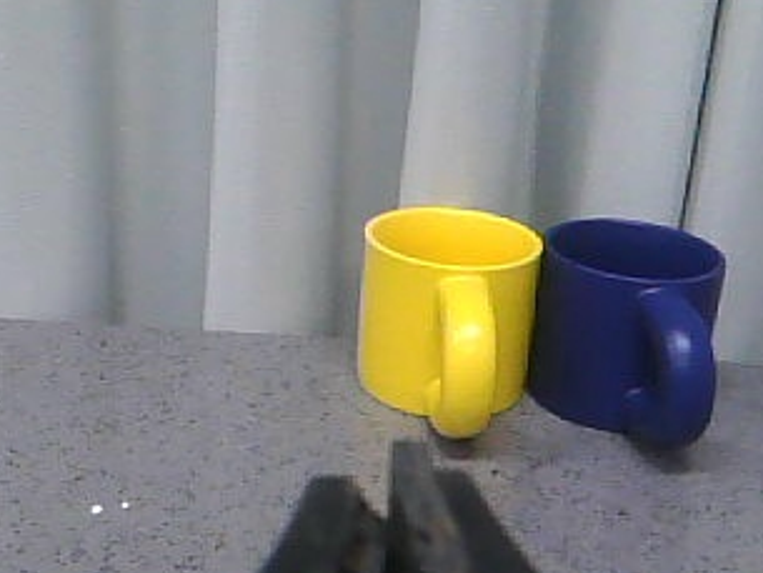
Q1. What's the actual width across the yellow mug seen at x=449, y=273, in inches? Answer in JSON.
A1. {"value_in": 3.3}

